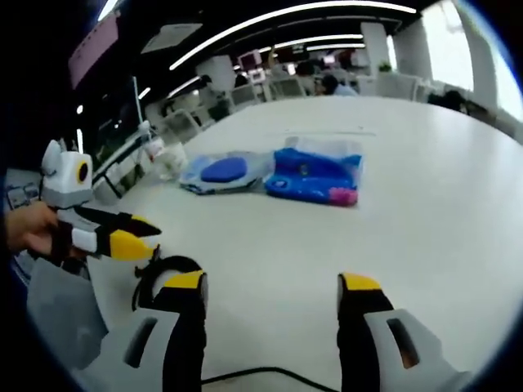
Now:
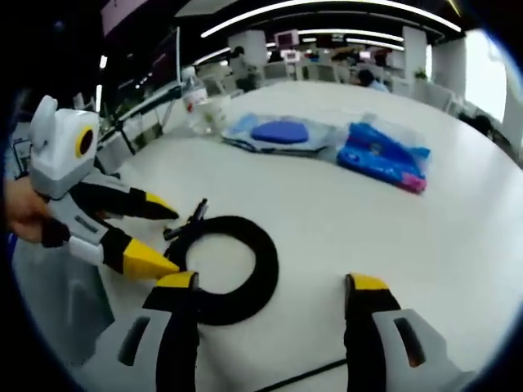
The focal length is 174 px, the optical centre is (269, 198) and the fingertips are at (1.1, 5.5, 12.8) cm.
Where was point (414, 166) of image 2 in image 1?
[347, 177]
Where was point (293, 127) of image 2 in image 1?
[234, 164]
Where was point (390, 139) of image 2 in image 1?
[316, 156]
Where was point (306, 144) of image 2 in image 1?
[240, 179]
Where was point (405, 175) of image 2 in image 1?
[332, 191]
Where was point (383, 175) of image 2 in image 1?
[309, 197]
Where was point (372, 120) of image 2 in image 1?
[295, 143]
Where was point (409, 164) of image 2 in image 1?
[342, 177]
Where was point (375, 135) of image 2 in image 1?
[300, 157]
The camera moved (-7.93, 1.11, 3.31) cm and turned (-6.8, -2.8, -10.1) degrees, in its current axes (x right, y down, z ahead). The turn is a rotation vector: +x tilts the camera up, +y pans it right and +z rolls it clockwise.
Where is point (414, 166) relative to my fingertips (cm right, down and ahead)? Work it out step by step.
Same point in image 1: (347, 177)
Lens distortion: too large to triangulate
Estimated depth ≈ 17.4 cm
Right of the camera ≈ 20.1 cm
Down from the camera ≈ -4.5 cm
Offset = (right, down, depth) - fingertips = (20.1, -4.5, 17.4) - (1.1, 5.5, 12.8) = (19.0, -10.0, 4.6) cm
Would closing now pinch that exact spot? no
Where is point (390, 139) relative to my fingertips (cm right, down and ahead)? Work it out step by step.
Same point in image 1: (316, 156)
Lens distortion: too large to triangulate
Estimated depth ≈ 19.1 cm
Right of the camera ≈ 17.1 cm
Down from the camera ≈ -8.4 cm
Offset = (right, down, depth) - fingertips = (17.1, -8.4, 19.1) - (1.1, 5.5, 12.8) = (16.0, -13.9, 6.3) cm
Would closing now pinch that exact spot? no
